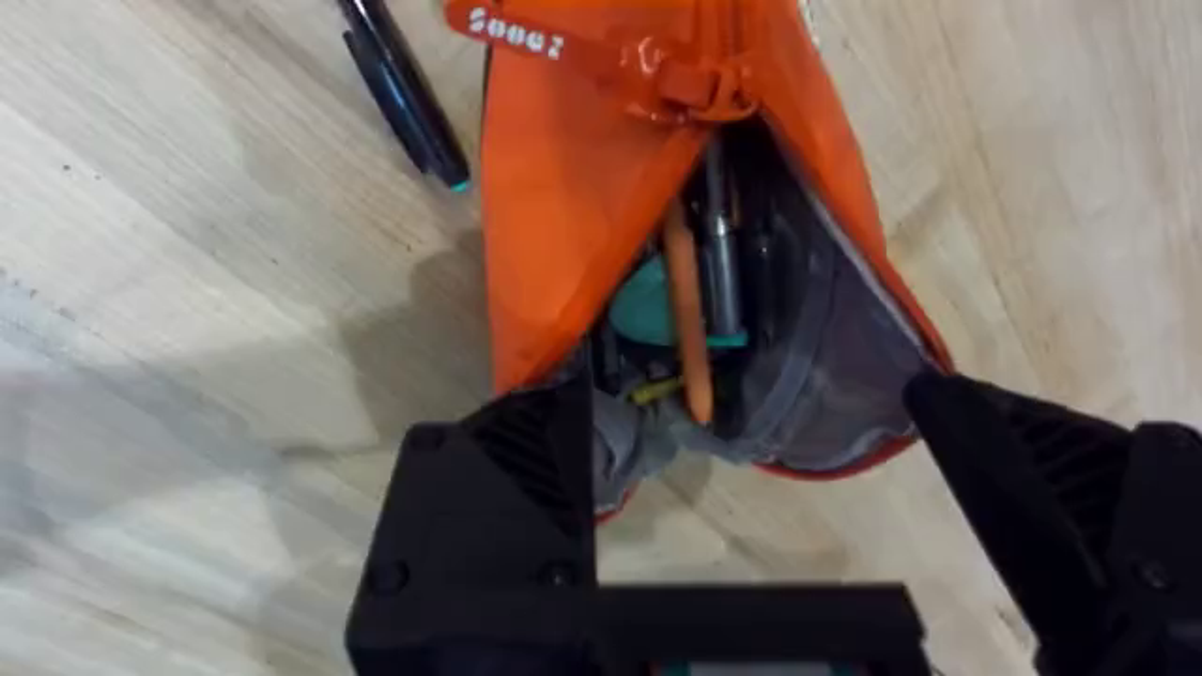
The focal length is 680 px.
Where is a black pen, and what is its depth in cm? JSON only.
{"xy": [399, 91], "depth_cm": 21.1}
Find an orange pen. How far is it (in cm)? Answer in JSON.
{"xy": [690, 310], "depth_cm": 24.0}
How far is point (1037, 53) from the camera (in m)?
0.271
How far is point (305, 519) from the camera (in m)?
0.291
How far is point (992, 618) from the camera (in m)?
0.475
